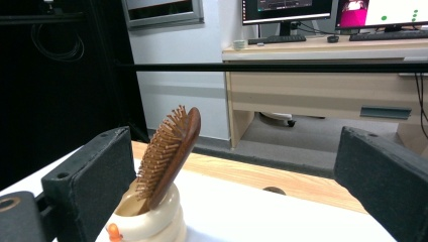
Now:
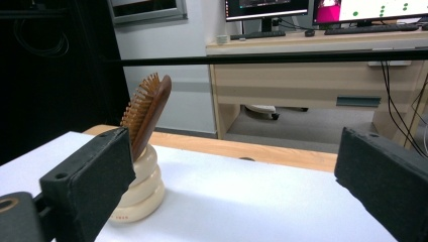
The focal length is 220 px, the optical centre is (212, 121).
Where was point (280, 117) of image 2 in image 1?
[296, 124]
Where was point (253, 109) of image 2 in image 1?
[268, 115]
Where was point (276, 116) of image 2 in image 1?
[292, 123]
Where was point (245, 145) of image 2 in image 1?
[271, 171]
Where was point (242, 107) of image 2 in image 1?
[257, 112]
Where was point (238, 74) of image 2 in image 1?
[255, 80]
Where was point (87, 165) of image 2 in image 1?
on the gripper
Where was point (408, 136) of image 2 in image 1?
out of view
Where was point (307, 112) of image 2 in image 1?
[325, 120]
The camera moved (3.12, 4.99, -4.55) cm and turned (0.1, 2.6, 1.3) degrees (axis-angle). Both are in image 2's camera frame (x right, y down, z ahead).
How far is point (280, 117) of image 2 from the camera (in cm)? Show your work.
Match in image 1: (296, 124)
Lens distortion: small
Without the rotation = (296, 124) rotated by (-0.1, -2.6, -1.3) degrees = (285, 123)
Disparity in y = 123 - 117 = 6 px, too small to triangulate
Depth: about 203.9 cm
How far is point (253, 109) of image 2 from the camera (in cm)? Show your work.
Match in image 1: (268, 115)
Lens distortion: small
Without the rotation = (268, 115) rotated by (-0.1, -2.6, -1.3) degrees = (257, 114)
Disparity in y = 114 - 109 = 5 px, too small to triangulate
Depth: about 204.7 cm
